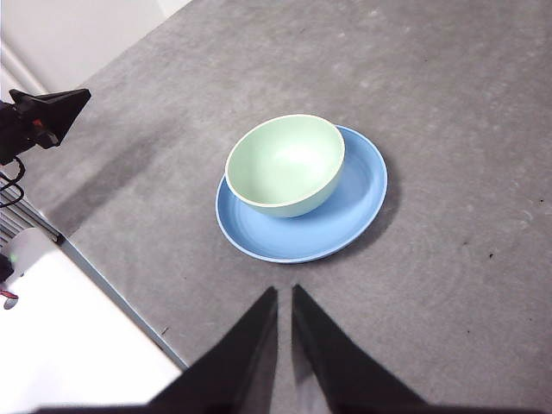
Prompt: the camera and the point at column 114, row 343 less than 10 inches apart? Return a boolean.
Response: False

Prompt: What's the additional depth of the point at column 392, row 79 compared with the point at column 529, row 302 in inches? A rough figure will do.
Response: 8

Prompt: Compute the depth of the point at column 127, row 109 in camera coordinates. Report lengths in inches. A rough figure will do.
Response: 26

